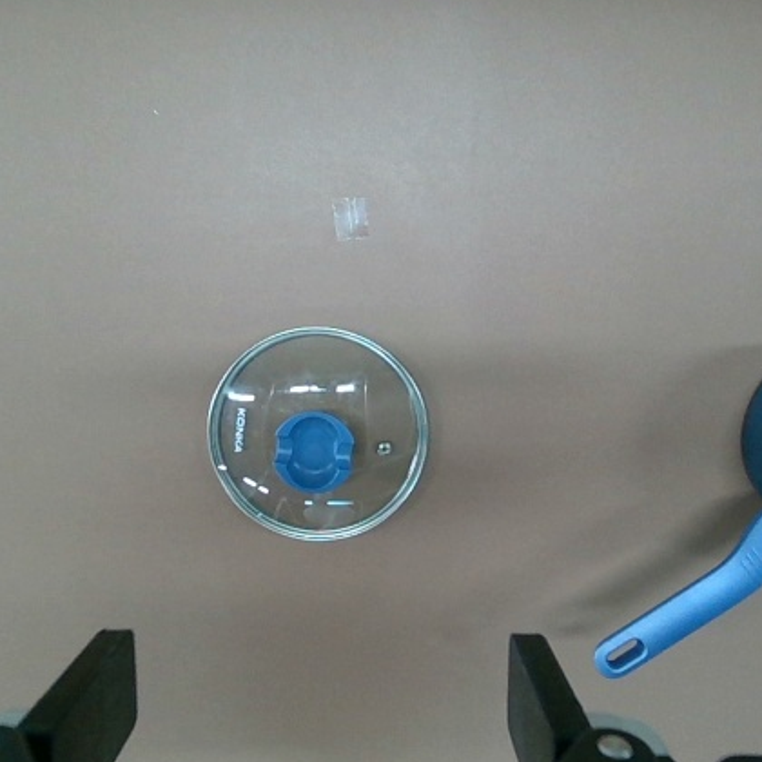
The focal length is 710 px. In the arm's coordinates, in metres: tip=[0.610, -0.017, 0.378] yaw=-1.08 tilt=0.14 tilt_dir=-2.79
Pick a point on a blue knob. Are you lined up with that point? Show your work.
Blue knob: at (316, 443)
Where the gripper would land: (363, 357)
Offset right in the image: about -0.034 m
Offset up in the image: about -0.052 m
Image right, in the arm's axes = (cos(yaw), sin(yaw)) = (cos(-1.08), sin(-1.08)) = (0.471, -0.882)
Image up, in the arm's axes = (-sin(yaw), cos(yaw)) = (0.882, 0.471)
Move = offset right * image right + offset up * image up = -0.034 * (0.471, -0.882) + (-0.052) * (0.882, 0.471) = (-0.062, 0.005) m
Target = tip + move = (0.610, -0.017) + (-0.062, 0.005) = (0.548, -0.012) m
Distance to move = sqrt((-0.062)^2 + 0.005^2) = 0.062 m
Lined up (within 0.02 m)? 0.062 >= 0.02, so no
